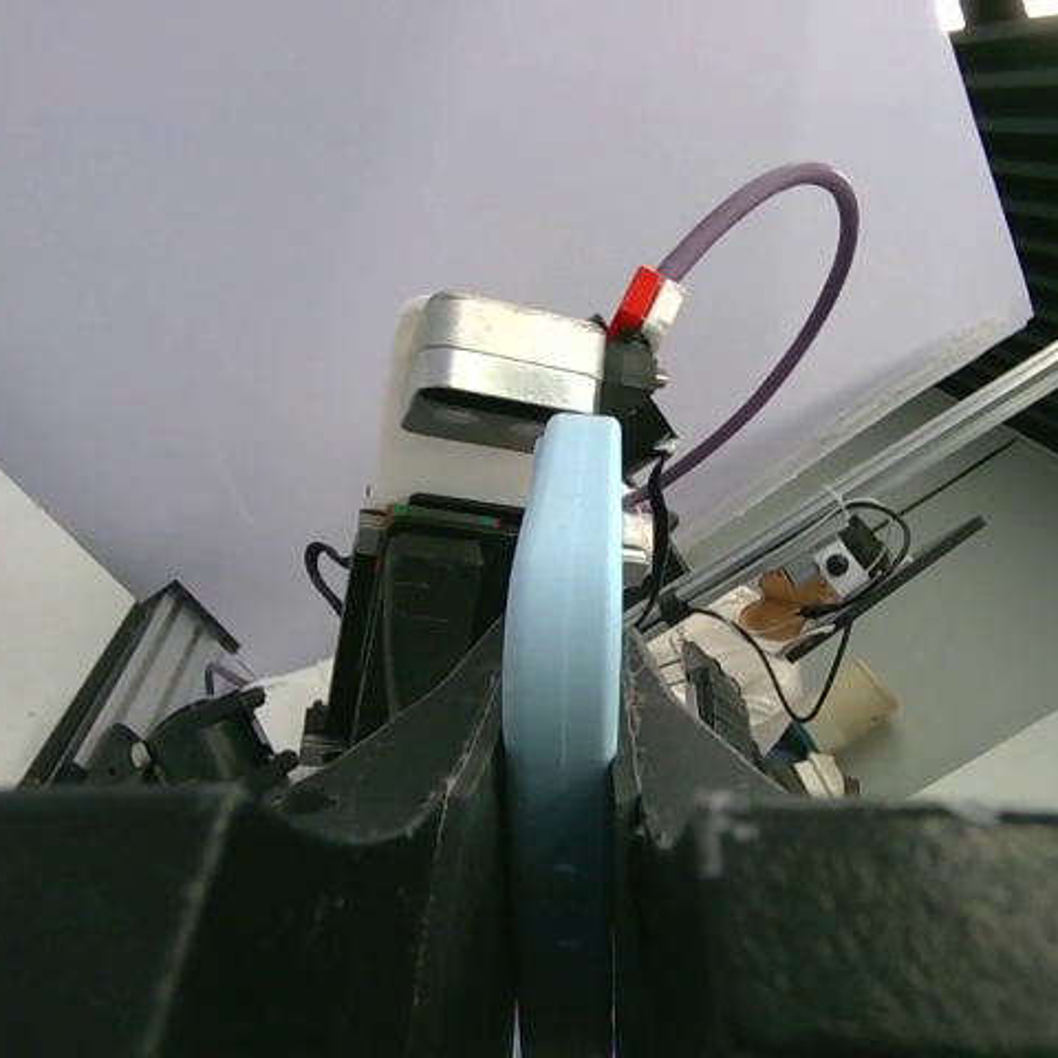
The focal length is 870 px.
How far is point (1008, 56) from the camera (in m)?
2.634
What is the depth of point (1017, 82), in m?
2.625
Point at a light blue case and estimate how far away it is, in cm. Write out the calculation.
Location: (565, 585)
Opposite edges: (503, 734), (616, 737)
Span in pixels = √((616 - 503)² + (737 - 734)²) = 113 px
Actual span ≈ 1.2 cm
Depth = focal length × actual span / span in pixels = 870 × 1.2 / 113 = 9.2 cm
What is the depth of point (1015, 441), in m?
3.701
